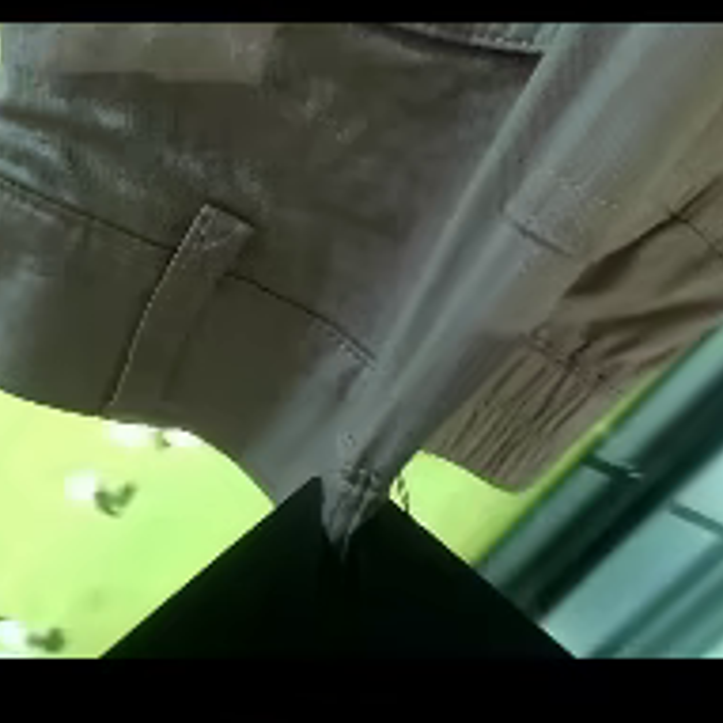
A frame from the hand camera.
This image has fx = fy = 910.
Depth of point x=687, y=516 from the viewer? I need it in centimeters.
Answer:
Maybe 27.5 cm.
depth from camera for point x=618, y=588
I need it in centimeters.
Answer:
28.9 cm or so.
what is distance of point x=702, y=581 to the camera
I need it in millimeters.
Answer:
Estimated at 289 mm.
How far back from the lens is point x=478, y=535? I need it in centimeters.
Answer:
I'd say 27.5 cm.
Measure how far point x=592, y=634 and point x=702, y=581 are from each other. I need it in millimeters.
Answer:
Around 38 mm.
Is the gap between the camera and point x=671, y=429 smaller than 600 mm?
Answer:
yes
